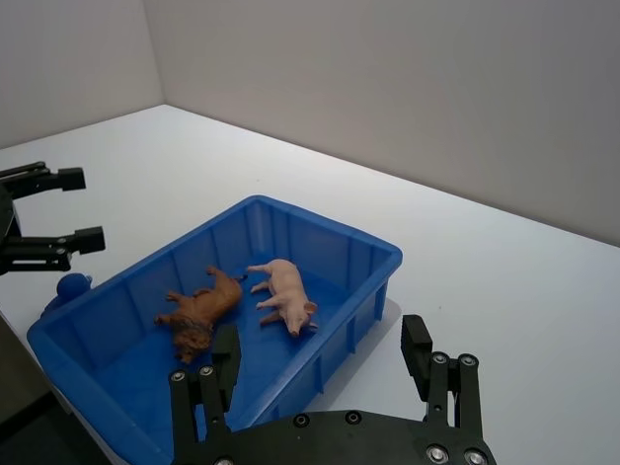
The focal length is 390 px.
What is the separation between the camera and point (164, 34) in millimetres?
799

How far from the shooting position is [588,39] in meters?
0.39

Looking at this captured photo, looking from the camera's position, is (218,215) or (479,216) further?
(479,216)

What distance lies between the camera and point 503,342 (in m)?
0.34

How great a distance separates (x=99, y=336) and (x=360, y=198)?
0.36 meters

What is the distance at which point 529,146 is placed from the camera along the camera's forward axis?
0.46 m

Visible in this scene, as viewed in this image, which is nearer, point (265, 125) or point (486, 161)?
point (486, 161)

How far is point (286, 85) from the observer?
0.66m

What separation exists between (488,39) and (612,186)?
21.5cm

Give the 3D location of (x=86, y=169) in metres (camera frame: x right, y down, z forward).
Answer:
(-0.365, -0.103, 0.629)

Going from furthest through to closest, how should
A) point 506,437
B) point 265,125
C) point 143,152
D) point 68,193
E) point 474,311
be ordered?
point 265,125
point 143,152
point 68,193
point 474,311
point 506,437

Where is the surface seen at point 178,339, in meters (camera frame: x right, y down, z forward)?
(-0.108, 0.087, 0.317)

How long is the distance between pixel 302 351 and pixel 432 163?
39.5 centimetres

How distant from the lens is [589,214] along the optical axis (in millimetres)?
456

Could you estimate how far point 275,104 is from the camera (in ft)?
2.27

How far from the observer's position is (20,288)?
0.41 meters

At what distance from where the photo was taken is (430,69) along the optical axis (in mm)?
497

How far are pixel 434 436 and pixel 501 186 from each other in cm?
47.4

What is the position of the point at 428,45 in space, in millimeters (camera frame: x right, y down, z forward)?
(149, -234, 484)

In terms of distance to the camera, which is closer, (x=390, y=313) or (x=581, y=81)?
(x=390, y=313)

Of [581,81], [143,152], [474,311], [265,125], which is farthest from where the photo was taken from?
[265,125]

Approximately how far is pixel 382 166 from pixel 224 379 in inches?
20.15

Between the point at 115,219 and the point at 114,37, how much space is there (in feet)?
1.54
